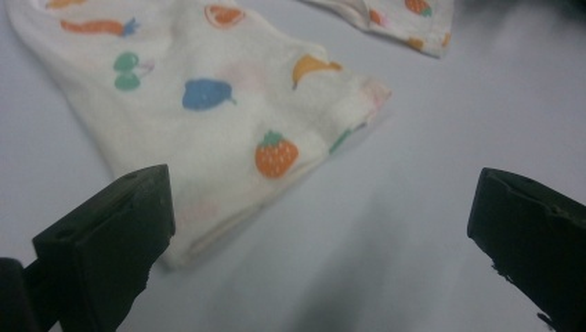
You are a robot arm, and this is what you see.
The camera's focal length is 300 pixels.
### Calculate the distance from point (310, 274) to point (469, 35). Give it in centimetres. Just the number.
24.2

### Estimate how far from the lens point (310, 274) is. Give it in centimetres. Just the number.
13.0

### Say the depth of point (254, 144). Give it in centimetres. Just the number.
15.7

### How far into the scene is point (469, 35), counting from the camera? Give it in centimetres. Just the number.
25.0

